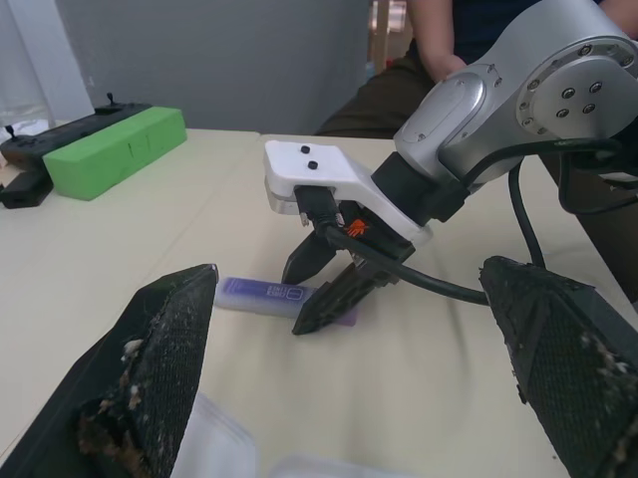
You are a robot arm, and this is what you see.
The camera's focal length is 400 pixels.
Prompt: how far away is pixel <449, 424> from the camera in this shot
Measure in meters.
Response: ~0.22 m

Prompt: Let me know the depth of pixel <582, 105>. Measure in meters.
Response: ~0.19 m

Prompt: I'd like the distance from the camera to pixel <404, 151>. Measure in meters.
Response: ~0.23 m

Prompt: quick check: pixel <332, 34> or pixel <293, 345> closer to cam?
Response: pixel <293, 345>

Prompt: What's the distance to pixel <316, 322> from the camera position, in meters?
Response: ~0.27 m

Prompt: From the camera, how far is pixel <78, 74>, in meters?
Response: ~0.79 m

Prompt: Length of the straight line joining pixel <582, 105> and pixel <449, 424>, in meters?
Response: ~0.18 m

Prompt: Estimate the distance that separates pixel <404, 151> and pixel <293, 345>. Measure in meters.
Response: ~0.15 m

